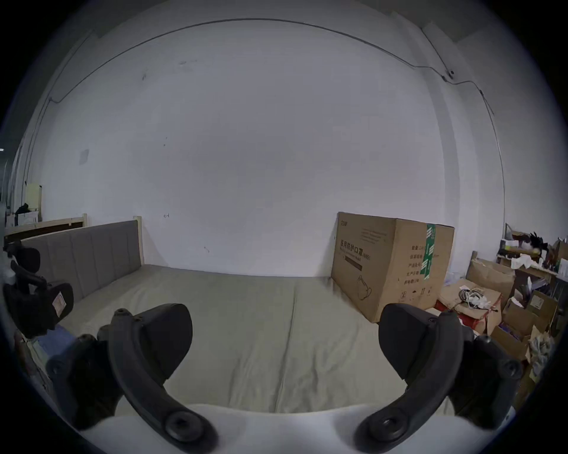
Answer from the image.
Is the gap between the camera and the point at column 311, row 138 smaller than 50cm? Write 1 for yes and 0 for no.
0

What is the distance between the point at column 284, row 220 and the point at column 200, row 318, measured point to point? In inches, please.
31.1

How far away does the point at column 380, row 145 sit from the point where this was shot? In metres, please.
1.131

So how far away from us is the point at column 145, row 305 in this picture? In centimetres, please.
56.2

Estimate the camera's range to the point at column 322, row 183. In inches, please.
44.8

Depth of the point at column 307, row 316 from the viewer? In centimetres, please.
70.8

